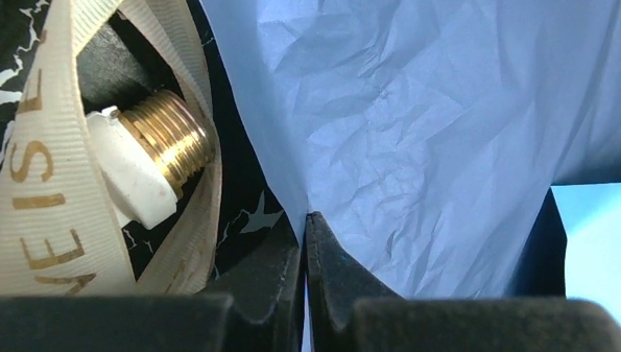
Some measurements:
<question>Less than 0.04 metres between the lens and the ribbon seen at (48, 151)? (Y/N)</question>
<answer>N</answer>
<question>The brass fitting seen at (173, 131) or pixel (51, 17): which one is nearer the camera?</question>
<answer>pixel (51, 17)</answer>
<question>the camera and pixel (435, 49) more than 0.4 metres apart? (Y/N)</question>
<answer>N</answer>
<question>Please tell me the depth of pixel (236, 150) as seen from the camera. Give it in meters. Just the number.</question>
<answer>0.130</answer>
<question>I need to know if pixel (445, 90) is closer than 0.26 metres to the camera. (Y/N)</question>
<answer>Y</answer>
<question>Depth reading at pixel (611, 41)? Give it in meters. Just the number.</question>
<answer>0.257</answer>
